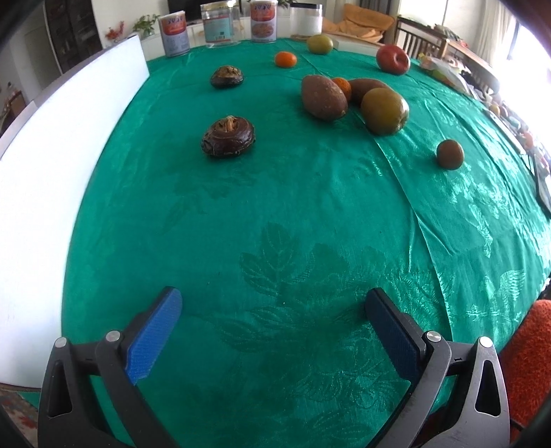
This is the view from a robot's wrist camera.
| nearer of the tangerine near (285, 59) and the green tablecloth near (276, 212) | the green tablecloth |
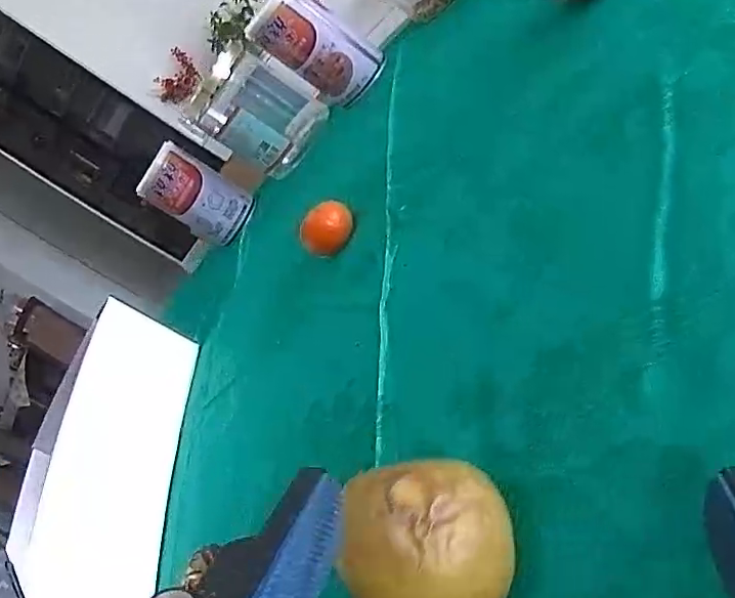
| nearer of the spot at (166, 115) and the yellow fruit near (427, 545) | the yellow fruit near (427, 545) |
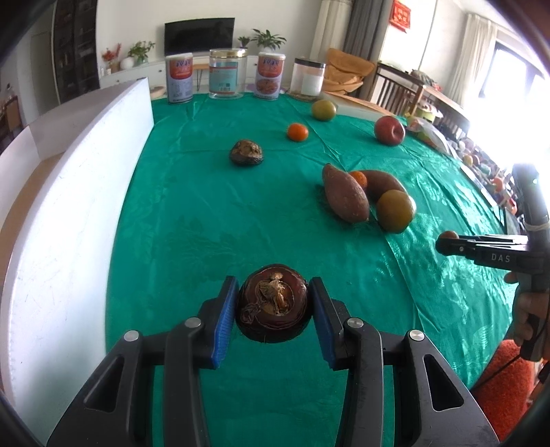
| nearer of the dark brown round fruit near (273, 309) and the spot at (259, 75) | the dark brown round fruit near (273, 309) |
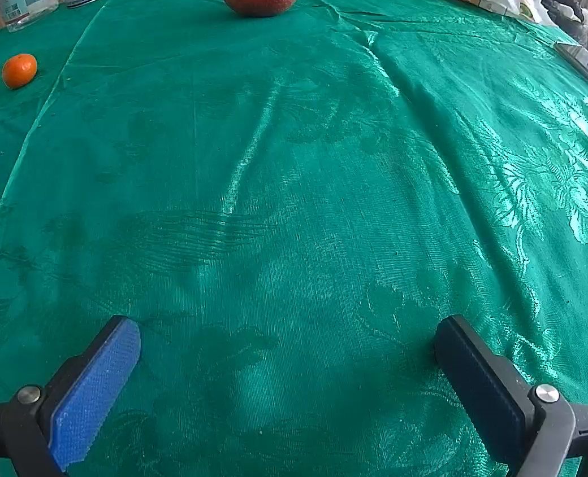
| nearer of the spot at (250, 46) and the spot at (252, 323) | the spot at (252, 323) |
